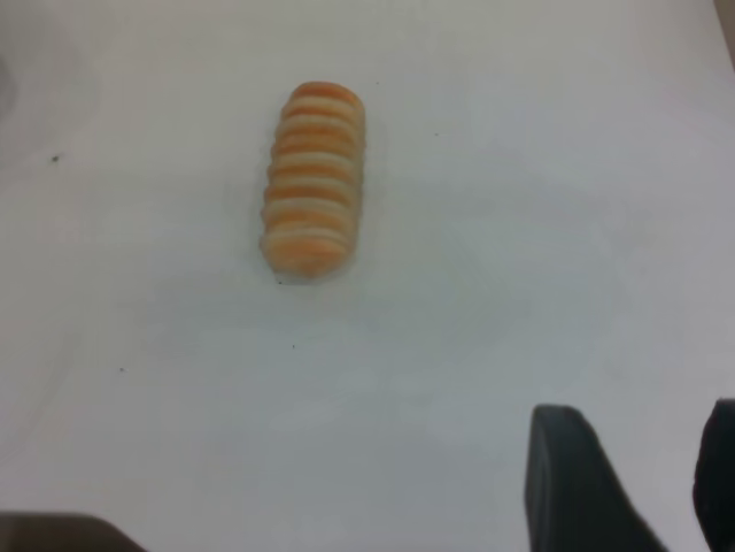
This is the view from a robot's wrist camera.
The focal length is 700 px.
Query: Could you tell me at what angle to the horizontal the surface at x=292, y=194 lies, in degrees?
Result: 13
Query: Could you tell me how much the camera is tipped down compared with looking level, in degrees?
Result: 64
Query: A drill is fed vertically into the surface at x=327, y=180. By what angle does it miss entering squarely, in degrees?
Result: 10
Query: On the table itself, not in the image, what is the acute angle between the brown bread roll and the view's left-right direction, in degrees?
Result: 86
